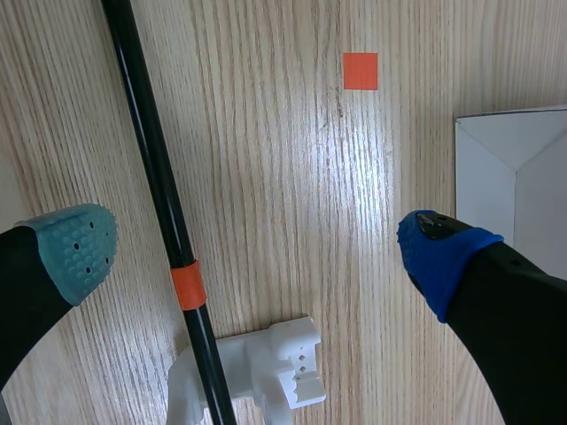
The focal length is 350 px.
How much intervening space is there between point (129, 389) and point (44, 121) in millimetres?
149

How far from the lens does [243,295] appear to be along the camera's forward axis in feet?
0.65

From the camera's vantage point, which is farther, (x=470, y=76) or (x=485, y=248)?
(x=470, y=76)

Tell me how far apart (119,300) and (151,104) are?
10.4 cm

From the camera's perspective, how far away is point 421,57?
191 mm

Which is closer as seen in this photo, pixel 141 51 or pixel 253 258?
pixel 141 51

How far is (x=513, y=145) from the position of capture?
16.8 cm

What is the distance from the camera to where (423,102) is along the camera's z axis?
19.7 centimetres

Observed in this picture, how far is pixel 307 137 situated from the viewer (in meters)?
0.19

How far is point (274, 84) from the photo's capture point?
17.6cm

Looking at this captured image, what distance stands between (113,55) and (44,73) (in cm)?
3.0

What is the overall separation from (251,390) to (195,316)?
0.190ft

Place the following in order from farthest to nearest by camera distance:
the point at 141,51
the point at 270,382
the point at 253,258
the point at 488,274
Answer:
the point at 253,258 → the point at 270,382 → the point at 141,51 → the point at 488,274

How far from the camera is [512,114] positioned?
166 mm

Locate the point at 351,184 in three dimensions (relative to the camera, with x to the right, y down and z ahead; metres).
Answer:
(0.035, -0.015, 0.199)

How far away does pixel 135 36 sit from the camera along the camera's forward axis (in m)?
0.14

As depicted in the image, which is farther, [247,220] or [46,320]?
[247,220]

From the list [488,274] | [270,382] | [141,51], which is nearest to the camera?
[488,274]

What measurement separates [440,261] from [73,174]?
16.3 centimetres

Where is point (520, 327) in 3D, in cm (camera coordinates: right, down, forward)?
(4.5, 2.3, 6.6)

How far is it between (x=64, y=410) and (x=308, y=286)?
5.98 inches

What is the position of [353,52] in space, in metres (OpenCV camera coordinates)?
(0.034, -0.083, 0.181)

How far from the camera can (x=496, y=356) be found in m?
0.07
